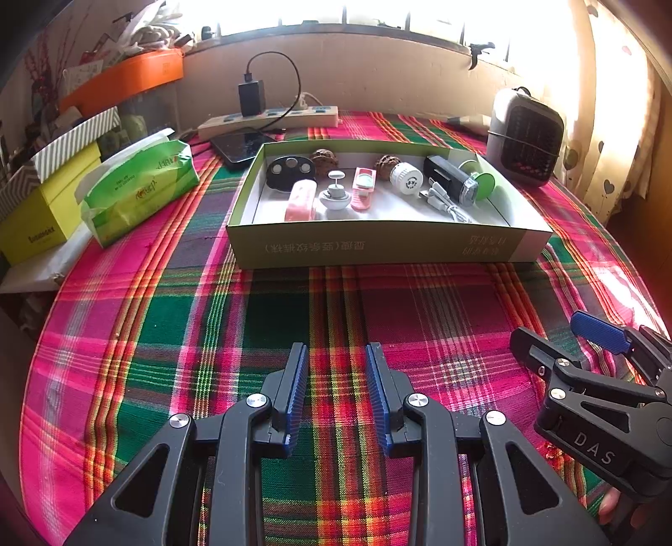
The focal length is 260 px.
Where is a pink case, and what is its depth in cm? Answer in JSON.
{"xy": [302, 198], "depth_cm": 17.4}
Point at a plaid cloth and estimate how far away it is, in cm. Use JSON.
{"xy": [157, 326], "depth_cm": 13.5}
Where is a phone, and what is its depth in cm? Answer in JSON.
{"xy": [236, 148], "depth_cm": 28.9}
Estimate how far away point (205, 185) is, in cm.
24.4
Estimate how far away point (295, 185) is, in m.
0.183
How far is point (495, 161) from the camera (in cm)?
27.7
